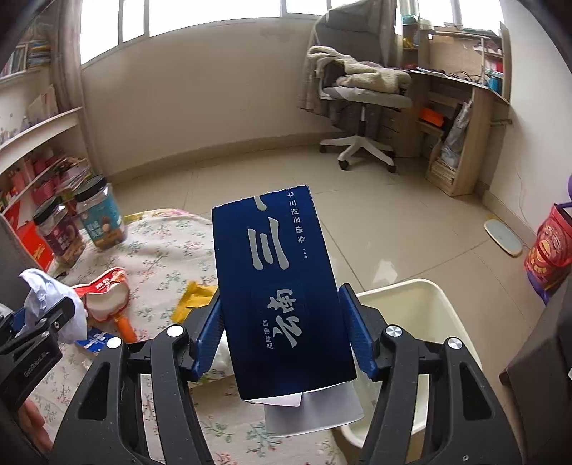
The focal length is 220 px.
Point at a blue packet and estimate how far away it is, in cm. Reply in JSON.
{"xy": [289, 343], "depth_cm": 8.9}
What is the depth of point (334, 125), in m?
1.592
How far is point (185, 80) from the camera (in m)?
1.110
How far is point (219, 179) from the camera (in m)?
1.240
